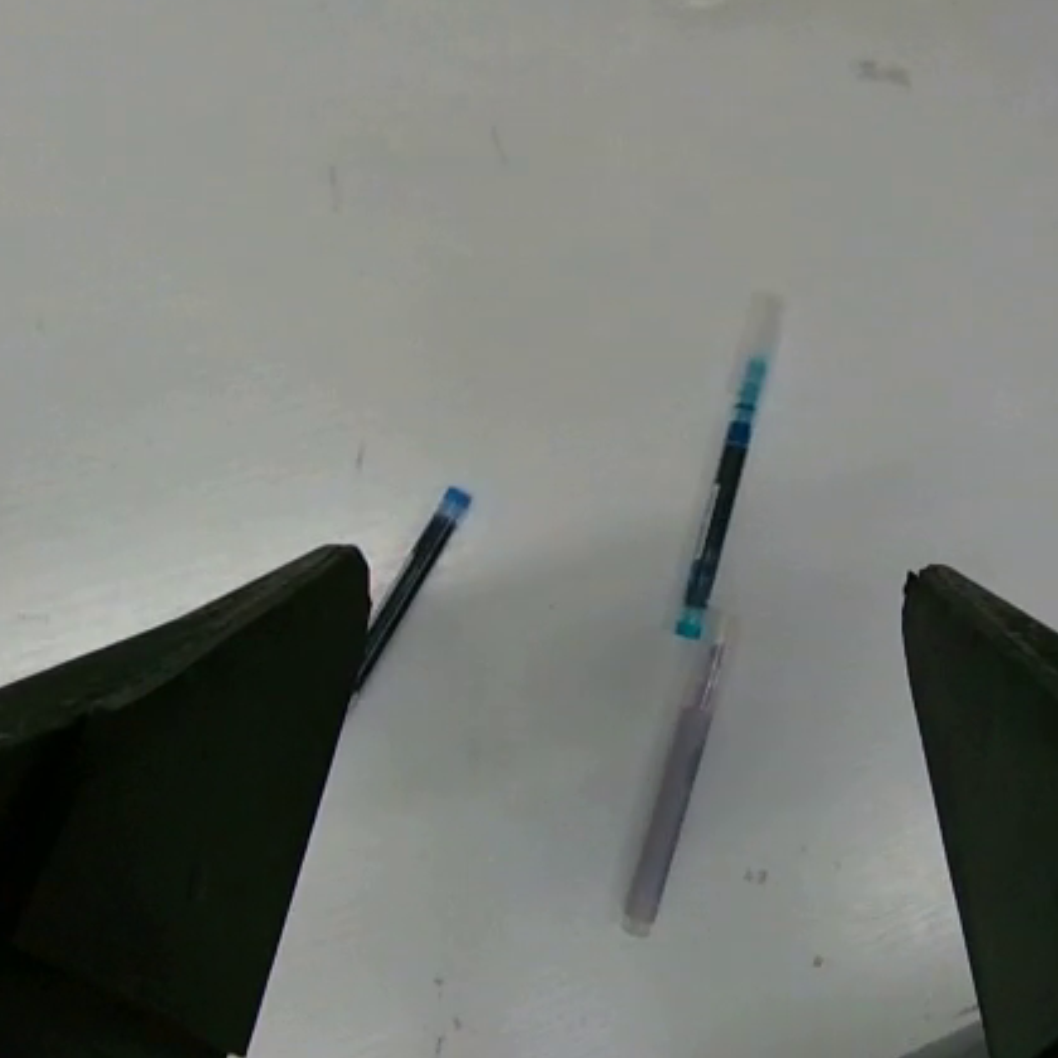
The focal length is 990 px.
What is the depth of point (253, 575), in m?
0.340
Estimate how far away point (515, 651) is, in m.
0.358
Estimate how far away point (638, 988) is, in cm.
35.2
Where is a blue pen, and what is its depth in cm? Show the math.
Pixel: (767, 308)
Endpoints: (688, 639), (773, 296)
Span in pixels = √((773 − 688)² + (639 − 296)²) = 353 px
Actual span ≈ 14.2 cm
Depth = focal length × actual span ÷ span in pixels = 990 × 14.2 ÷ 353 = 39.8 cm
